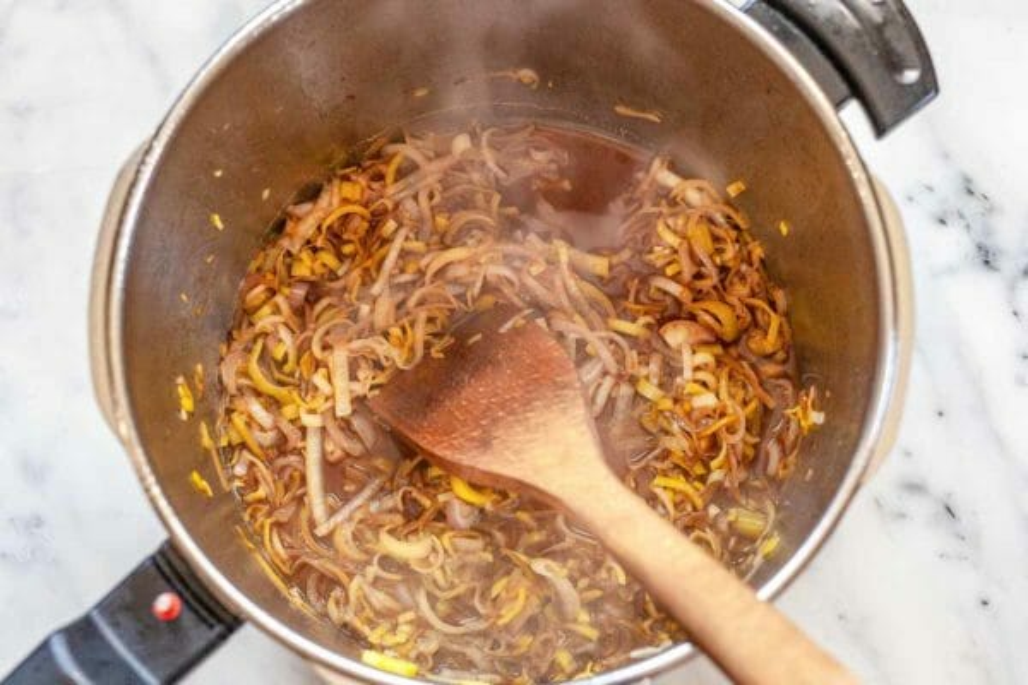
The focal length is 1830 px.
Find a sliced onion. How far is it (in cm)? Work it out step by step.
Position in the image: (316, 475)
Endpoints: (312, 427), (319, 524)
Apparent size = √((319 - 312)² + (524 - 427)²) = 97 px
Real size ≈ 3.7 cm
Distance from the camera = focal length × real size / apparent size = 1830 × 3.7 / 97 = 69.8 cm
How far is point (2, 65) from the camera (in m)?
0.745
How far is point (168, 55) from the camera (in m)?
0.748
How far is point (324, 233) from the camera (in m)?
0.714
